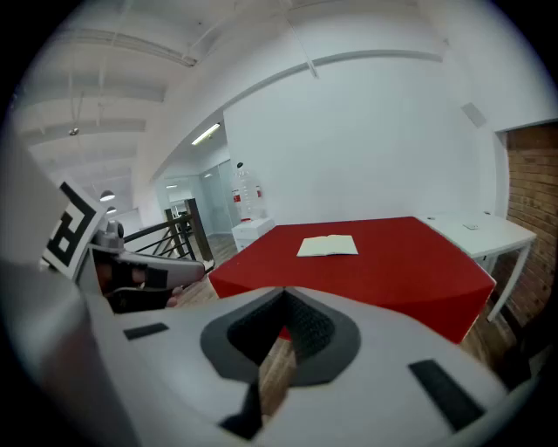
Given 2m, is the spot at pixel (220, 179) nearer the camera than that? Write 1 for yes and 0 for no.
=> 0
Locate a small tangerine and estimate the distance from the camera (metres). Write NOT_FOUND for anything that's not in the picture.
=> NOT_FOUND
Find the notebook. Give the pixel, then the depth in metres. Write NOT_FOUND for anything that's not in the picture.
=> (329, 246), 0.67m
